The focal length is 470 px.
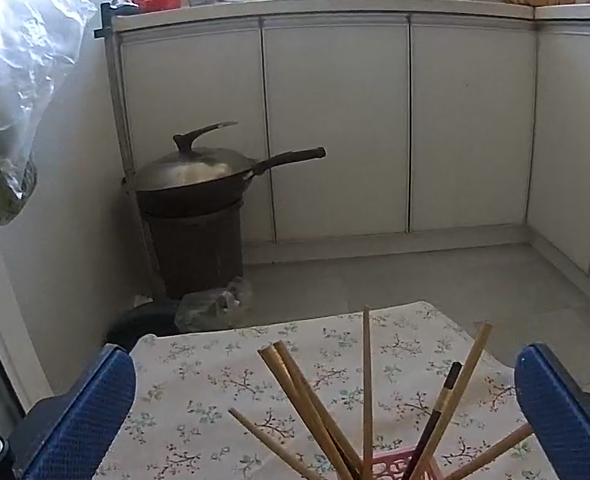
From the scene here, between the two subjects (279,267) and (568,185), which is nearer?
(568,185)

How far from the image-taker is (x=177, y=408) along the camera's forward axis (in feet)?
1.731

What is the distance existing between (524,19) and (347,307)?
3.161ft

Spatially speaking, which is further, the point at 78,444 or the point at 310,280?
the point at 310,280

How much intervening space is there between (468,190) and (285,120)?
0.589 metres

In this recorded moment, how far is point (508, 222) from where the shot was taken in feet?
4.598

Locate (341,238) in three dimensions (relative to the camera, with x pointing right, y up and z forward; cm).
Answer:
(13.9, 0.6, 141.1)

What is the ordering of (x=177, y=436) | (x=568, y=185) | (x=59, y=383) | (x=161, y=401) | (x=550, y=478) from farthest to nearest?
(x=568, y=185) > (x=59, y=383) > (x=161, y=401) > (x=177, y=436) > (x=550, y=478)

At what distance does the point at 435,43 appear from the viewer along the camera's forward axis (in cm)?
117.0

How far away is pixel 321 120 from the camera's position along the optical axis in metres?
1.253

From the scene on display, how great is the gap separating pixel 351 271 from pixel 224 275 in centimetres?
40.7

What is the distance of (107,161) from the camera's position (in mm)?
1108

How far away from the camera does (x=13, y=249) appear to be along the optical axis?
660 mm

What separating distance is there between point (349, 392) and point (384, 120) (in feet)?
2.966

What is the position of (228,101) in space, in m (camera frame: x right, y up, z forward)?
(-0.182, 0.371, 1.224)

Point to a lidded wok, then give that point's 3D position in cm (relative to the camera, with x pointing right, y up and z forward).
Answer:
(206, 171), at (-19.7, 15.0, 102.6)

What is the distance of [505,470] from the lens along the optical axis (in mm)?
400

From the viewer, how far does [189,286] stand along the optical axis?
3.766 ft
